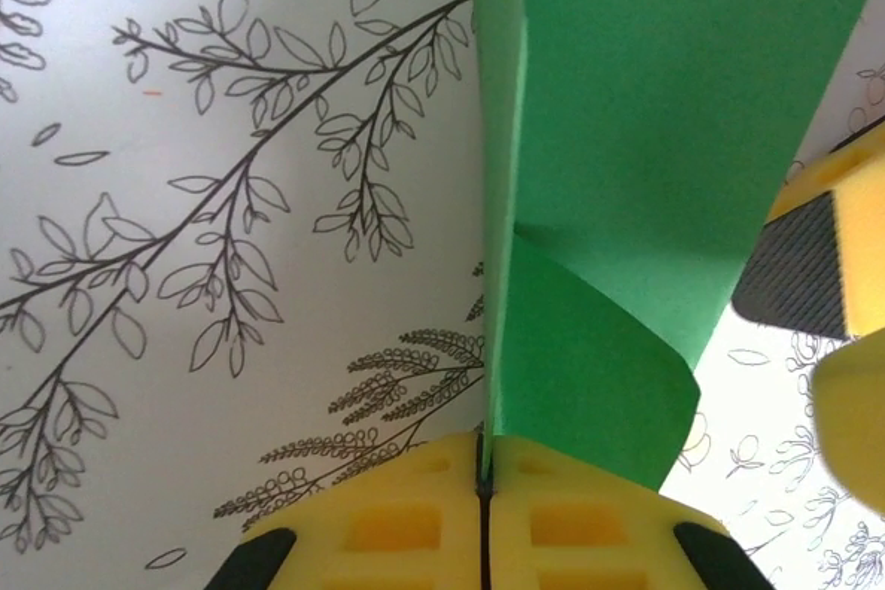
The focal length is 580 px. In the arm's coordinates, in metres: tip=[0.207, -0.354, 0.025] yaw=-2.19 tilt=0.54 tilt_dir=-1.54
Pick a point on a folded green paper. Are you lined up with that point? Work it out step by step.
Folded green paper: pixel (647, 116)
Going straight down, the gripper lands at: (459, 439)
Gap right in the image ≈ 0.037 m
Gap up in the image ≈ 0.057 m
Image right, in the arm's axes = (cos(yaw), sin(yaw)) = (cos(-2.19), sin(-2.19)) = (-0.580, -0.814)
Image up, in the arm's axes = (-sin(yaw), cos(yaw)) = (0.814, -0.580)
Move = gap right × image right + gap up × image up = 0.037 × (-0.580, -0.814) + 0.057 × (0.814, -0.580) = (0.025, -0.063) m
Target = tip + move = (0.207, -0.354) + (0.025, -0.063) = (0.232, -0.417) m
Distance to move = √(0.025² + (-0.063)²) = 0.068 m
Lined up (within 0.02 m)? 0.068 ≥ 0.02, so no
